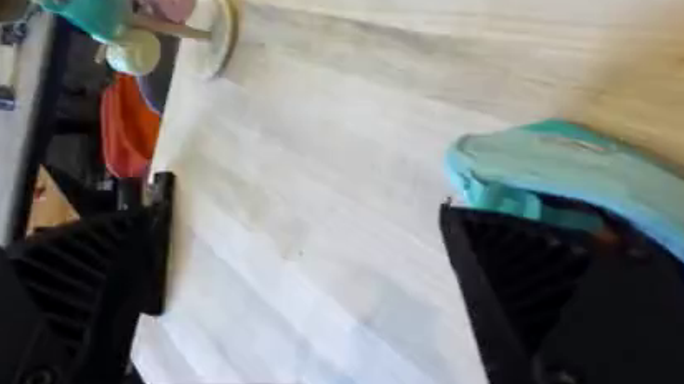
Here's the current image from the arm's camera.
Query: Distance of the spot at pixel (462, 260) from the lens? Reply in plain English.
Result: 0.167 metres.
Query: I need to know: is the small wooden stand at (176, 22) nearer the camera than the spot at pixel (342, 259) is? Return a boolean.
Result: false
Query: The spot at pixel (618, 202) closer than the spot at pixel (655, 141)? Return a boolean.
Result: true
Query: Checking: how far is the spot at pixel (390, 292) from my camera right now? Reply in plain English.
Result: I'd estimate 0.461 metres.
